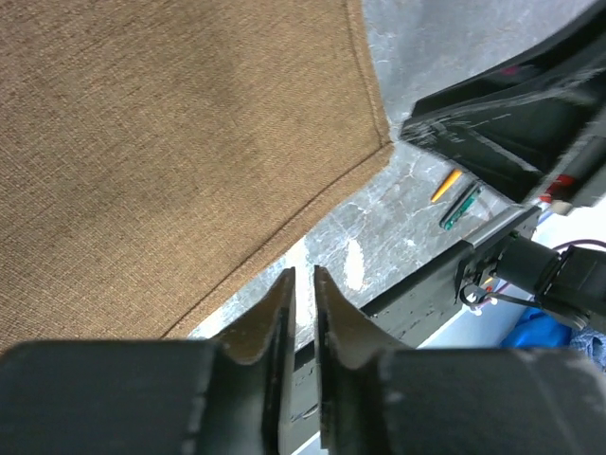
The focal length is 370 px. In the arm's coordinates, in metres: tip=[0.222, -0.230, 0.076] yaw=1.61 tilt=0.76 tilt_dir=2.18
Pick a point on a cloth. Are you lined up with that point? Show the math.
Cloth: at (182, 136)
Where the gripper would land if it went straight down: (226, 218)
Offset right in the picture ~ -0.017 m
Offset up in the picture ~ 0.047 m
Picture right, in the arm's axes = (cos(yaw), sin(yaw)) = (cos(1.61), sin(1.61)) = (-0.039, 0.999)
Picture up, in the arm's axes = (-sin(yaw), cos(yaw)) = (-0.999, -0.039)
Move = offset right * picture right + offset up * picture up = -0.017 * (-0.039, 0.999) + 0.047 * (-0.999, -0.039) = (-0.046, -0.019) m
Goal = tip + move = (0.222, -0.230) + (-0.046, -0.019) = (0.176, -0.249) m
Length of the move = sqrt((-0.046)**2 + (-0.019)**2) = 0.050 m
Lined up (within 0.02 m)? 0.050 >= 0.02, so no
